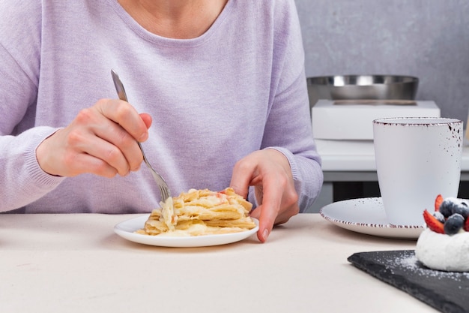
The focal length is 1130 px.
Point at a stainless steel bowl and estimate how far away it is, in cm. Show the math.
Pixel: (362, 87)
Edge pixels: (308, 88), (417, 87)
Apparent size = √((417 - 308)² + (88 - 87)²) = 109 px
Physical size ≈ 23.8 cm
Distance from the camera = focal length · physical size / apparent size = 1130 · 23.8 / 109 = 246.7 cm
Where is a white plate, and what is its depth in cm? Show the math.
Pixel: (177, 242)
Edge pixels: (115, 233), (255, 233)
Apparent size = 255 - 115 = 140 px
Physical size ≈ 16.4 cm
Distance from the camera = focal length · physical size / apparent size = 1130 · 16.4 / 140 = 132.4 cm
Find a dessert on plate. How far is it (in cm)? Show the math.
Pixel: (201, 215)
Edge pixels: (136, 231), (250, 209)
Apparent size = √((250 - 136)² + (231 - 209)²) = 116 px
Physical size ≈ 14.3 cm
Distance from the camera = focal length · physical size / apparent size = 1130 · 14.3 / 116 = 139.3 cm
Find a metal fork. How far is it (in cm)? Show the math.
Pixel: (153, 172)
Edge pixels: (111, 70), (165, 200)
Apparent size = √((165 - 111)² + (200 - 70)²) = 141 px
Physical size ≈ 17.7 cm
Distance from the camera = focal length · physical size / apparent size = 1130 · 17.7 / 141 = 141.9 cm
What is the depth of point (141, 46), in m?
1.697
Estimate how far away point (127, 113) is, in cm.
132.2
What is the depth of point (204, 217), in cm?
138.6
